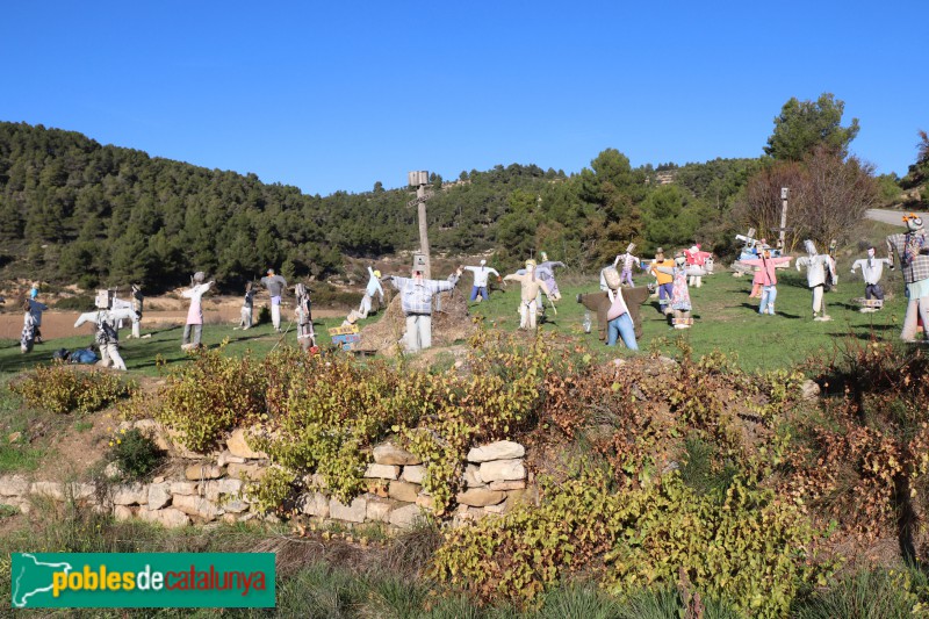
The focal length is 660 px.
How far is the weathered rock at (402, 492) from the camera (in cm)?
689.5
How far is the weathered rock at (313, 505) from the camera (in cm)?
727.3
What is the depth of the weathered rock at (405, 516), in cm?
681.2
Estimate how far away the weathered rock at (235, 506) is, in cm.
760.9
